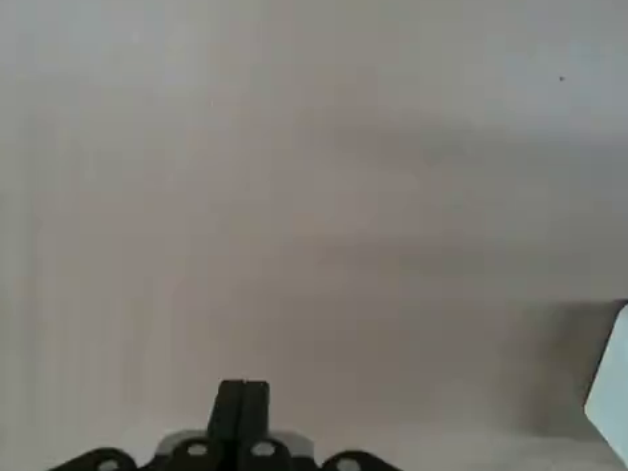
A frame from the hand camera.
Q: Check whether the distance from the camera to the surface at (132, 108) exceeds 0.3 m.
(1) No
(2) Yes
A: (2)
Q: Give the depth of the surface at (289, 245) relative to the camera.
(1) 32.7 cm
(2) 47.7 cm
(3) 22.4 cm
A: (2)
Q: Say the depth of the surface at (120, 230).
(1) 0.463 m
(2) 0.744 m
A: (1)
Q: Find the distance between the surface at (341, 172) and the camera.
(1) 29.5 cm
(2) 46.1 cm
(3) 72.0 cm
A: (2)
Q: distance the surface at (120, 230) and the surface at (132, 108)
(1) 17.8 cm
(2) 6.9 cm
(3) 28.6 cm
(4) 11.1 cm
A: (4)
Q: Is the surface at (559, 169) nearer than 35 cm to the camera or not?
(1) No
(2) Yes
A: (1)
